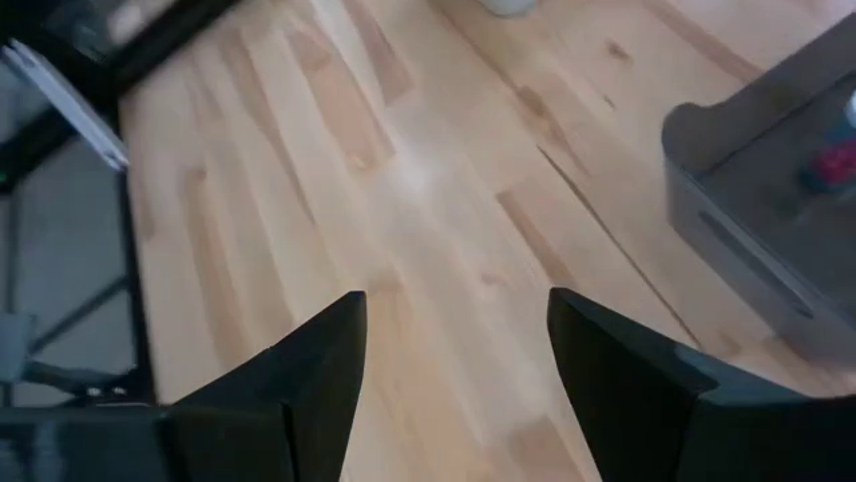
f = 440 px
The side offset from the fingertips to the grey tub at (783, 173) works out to 19 cm to the right.
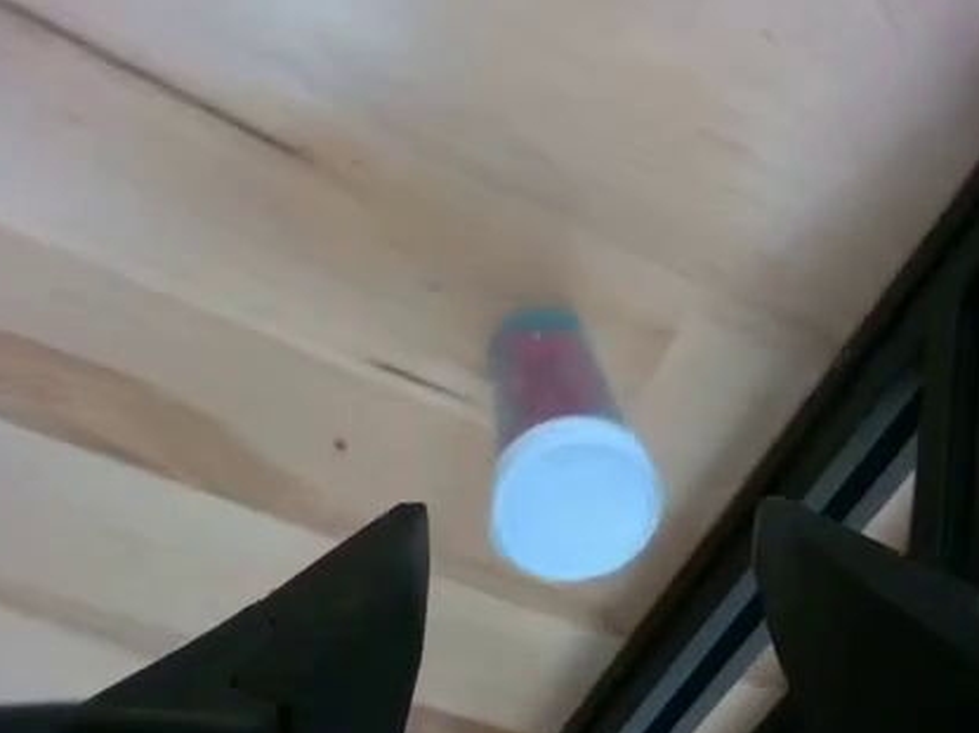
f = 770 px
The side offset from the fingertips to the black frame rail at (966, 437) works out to 6 cm to the right.
